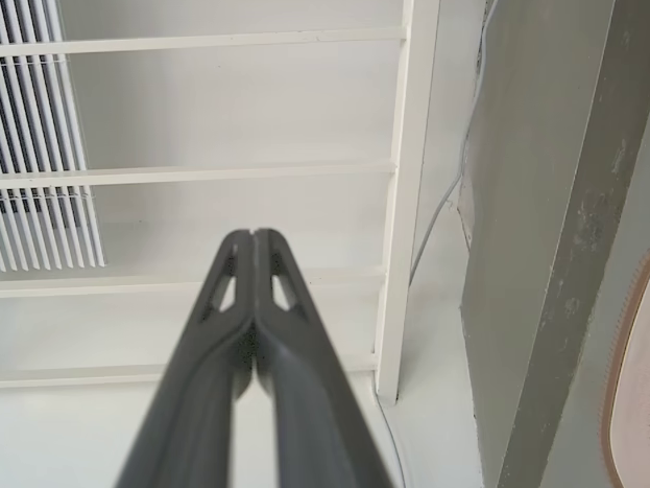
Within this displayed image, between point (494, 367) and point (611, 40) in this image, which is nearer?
point (611, 40)

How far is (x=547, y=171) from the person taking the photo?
2.371 ft

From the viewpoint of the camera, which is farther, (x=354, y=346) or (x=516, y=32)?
(x=354, y=346)

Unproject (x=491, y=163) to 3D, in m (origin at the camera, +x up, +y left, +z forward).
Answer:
(0.121, -0.245, 0.804)

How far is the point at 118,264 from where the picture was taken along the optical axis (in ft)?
2.894

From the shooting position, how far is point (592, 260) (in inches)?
28.88

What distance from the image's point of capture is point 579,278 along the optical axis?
0.762 m

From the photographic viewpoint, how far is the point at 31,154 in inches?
27.20

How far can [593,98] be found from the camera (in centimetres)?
68.0

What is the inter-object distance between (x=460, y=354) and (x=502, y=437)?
0.185 m

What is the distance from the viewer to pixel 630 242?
66.3cm

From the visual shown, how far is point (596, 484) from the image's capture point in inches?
30.71

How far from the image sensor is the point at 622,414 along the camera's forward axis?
56.9cm

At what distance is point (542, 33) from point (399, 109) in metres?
0.196

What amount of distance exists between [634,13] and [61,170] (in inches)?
30.04

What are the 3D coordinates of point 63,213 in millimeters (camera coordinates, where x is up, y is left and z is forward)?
(46, 419, 765)

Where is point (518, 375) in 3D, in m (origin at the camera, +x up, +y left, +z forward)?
(-0.210, -0.305, 0.901)

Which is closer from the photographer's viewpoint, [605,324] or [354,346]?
[605,324]

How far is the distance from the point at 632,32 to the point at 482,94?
221 millimetres

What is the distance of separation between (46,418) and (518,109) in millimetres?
916

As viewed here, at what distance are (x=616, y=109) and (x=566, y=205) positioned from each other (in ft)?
0.481
